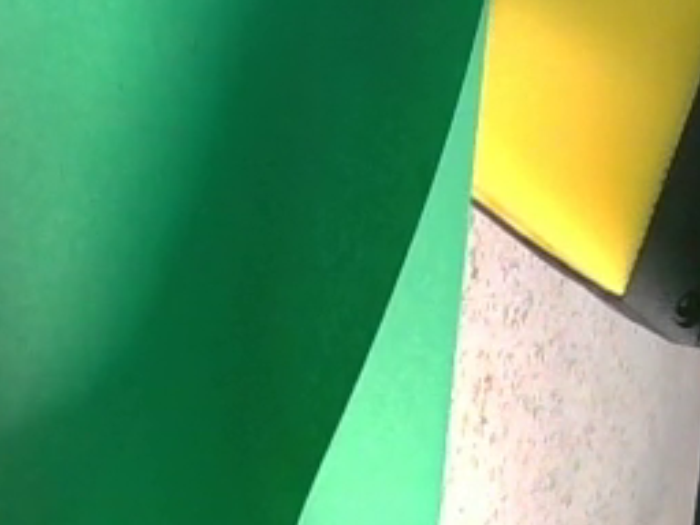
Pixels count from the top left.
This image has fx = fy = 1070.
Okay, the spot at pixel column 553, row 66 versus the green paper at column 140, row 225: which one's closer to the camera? the green paper at column 140, row 225
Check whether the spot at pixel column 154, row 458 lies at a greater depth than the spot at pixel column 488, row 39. no
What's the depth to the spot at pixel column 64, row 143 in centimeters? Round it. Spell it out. nine centimetres
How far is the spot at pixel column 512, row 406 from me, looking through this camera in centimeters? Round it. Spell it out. twenty-five centimetres
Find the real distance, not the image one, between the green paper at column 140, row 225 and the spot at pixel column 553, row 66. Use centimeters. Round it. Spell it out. seven centimetres
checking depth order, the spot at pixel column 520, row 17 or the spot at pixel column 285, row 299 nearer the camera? the spot at pixel column 285, row 299
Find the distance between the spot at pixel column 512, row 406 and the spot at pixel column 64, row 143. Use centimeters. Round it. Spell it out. seventeen centimetres
